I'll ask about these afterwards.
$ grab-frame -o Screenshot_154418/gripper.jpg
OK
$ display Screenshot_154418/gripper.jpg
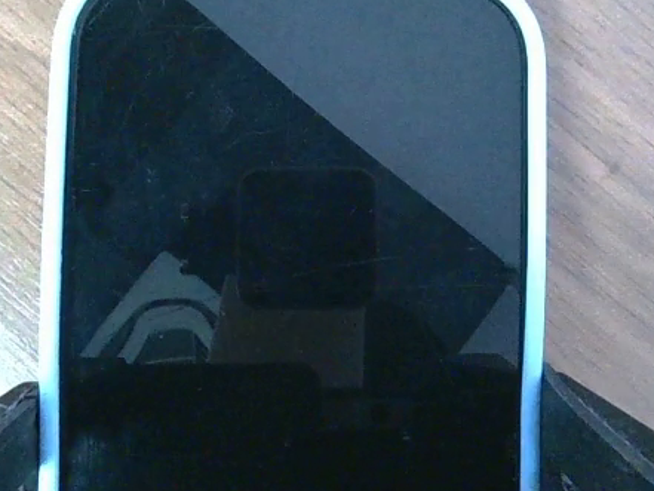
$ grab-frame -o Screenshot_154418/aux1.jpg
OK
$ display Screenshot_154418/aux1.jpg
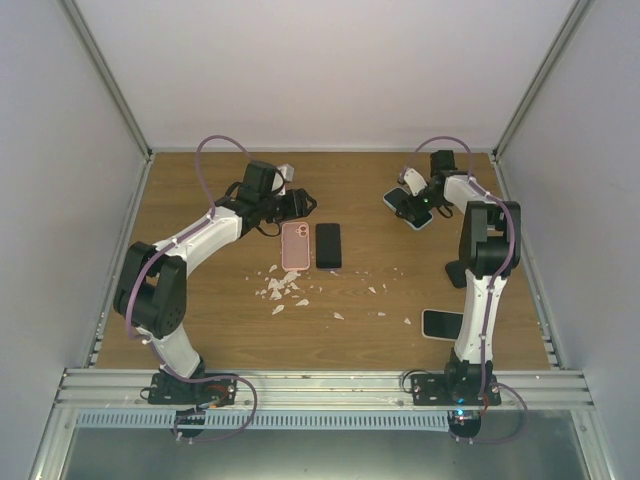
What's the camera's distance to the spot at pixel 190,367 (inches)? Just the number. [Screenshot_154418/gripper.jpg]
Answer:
3.4
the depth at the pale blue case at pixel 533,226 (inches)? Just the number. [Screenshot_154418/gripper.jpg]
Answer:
3.6
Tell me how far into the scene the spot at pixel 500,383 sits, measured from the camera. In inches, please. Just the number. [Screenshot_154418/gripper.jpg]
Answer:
3.6
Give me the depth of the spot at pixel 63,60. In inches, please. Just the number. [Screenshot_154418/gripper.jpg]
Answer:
3.3
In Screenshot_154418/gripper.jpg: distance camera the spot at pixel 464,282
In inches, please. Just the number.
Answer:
3.6
